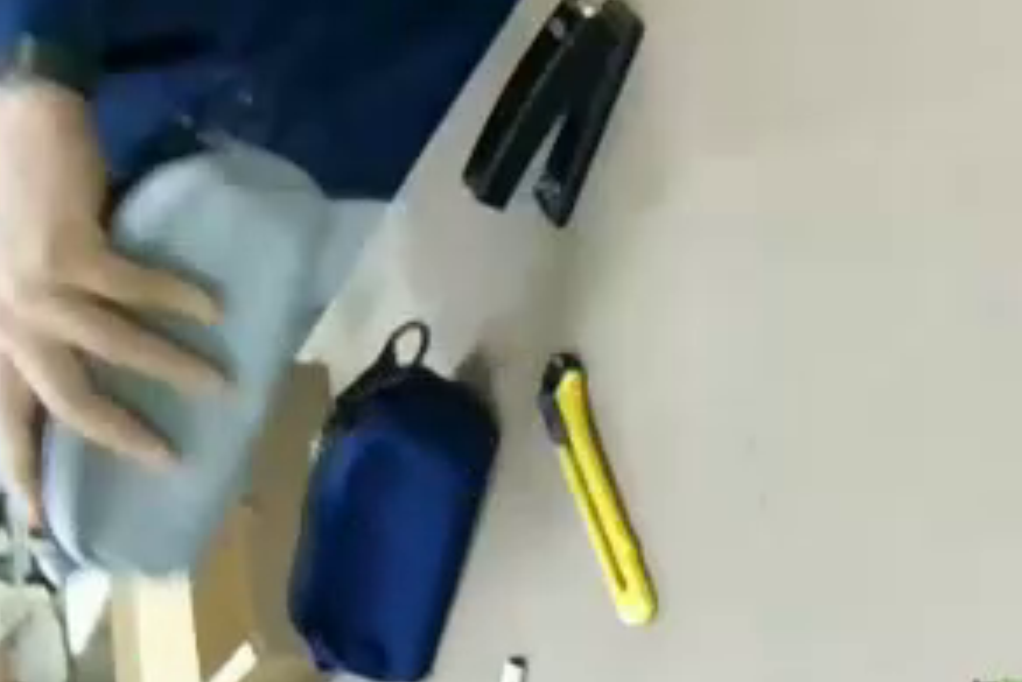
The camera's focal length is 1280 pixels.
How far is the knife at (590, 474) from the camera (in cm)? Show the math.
True span ≈ 14.2 cm
Edge pixels: (552, 356), (638, 623)
Apparent span = √((638 − 552)² + (623 − 356)²) = 281 px
Depth = focal length × true span ÷ apparent span = 1280 × 14.2 ÷ 281 = 64.7 cm
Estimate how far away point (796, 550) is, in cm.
49.3
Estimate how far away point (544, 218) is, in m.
0.656
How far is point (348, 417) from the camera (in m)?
0.719
